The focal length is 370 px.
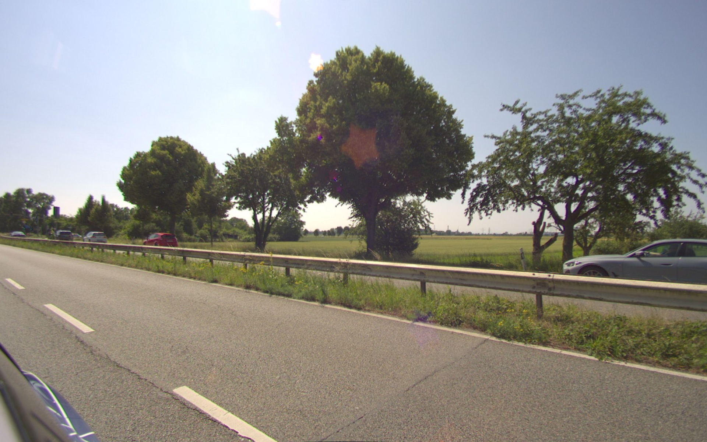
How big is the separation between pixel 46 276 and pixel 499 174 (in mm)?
18217

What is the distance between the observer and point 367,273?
24.9 feet

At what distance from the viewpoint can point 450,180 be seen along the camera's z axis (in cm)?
2636

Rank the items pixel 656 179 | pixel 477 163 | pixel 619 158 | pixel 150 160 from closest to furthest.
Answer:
pixel 656 179 → pixel 619 158 → pixel 477 163 → pixel 150 160

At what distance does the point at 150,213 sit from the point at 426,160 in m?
54.0

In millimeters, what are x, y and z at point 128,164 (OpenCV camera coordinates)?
(-29468, -7187, 49267)

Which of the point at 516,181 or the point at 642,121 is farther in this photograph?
the point at 516,181

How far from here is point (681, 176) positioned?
51.8 feet

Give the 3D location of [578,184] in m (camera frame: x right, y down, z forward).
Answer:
(10.31, -1.52, 16.46)

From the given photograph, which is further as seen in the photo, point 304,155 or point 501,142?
point 304,155

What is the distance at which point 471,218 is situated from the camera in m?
19.5

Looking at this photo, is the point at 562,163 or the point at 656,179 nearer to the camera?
the point at 656,179

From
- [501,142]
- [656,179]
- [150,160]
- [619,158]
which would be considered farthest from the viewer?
[150,160]

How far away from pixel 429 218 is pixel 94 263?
3052 centimetres

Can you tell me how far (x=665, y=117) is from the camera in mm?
15344

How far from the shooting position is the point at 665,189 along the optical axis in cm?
1515

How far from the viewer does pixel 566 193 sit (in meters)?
15.7

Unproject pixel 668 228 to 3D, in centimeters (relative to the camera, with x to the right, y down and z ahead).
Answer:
(5270, 133, 6035)

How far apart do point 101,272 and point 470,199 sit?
16.2 meters

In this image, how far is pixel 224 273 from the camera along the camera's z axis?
10.6 metres

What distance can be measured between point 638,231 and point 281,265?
31562 mm

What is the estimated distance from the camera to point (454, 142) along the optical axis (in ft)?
77.8

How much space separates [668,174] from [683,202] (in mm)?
5394
